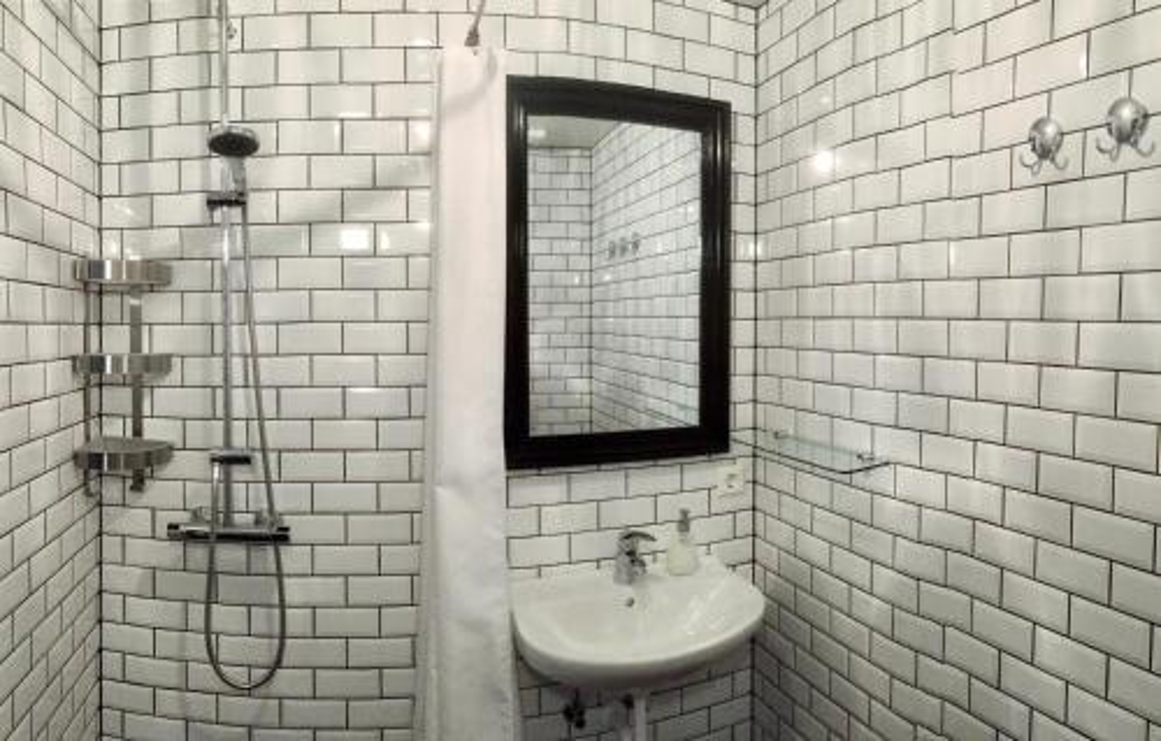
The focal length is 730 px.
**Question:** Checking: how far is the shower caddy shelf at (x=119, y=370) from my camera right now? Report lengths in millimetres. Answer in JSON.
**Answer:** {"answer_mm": 1491}

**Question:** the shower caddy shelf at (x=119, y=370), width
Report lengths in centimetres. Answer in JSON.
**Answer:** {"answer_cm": 20.3}

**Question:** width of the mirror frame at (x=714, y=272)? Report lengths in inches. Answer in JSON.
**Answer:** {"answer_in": 20.7}

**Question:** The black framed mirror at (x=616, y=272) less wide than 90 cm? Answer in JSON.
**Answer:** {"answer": true}

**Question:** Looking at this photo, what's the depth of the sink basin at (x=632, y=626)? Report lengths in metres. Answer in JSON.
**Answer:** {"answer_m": 1.671}

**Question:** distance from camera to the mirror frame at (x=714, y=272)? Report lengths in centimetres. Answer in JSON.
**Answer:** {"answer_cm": 183.1}

